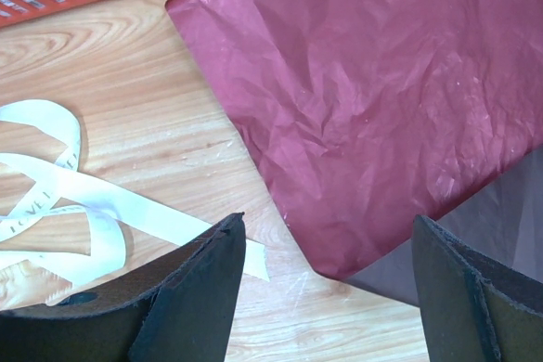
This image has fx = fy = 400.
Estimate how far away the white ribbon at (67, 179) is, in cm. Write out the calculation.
Real size ~ 14.5 cm
Edges: (64, 108), (72, 283)
Apparent size = sqrt((72 - 64)**2 + (283 - 108)**2) = 175 px
Depth = focal length * real size / apparent size = 400 * 14.5 / 175 = 33.1 cm
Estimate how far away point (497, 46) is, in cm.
33.0
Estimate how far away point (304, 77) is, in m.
0.325
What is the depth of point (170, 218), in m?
0.328
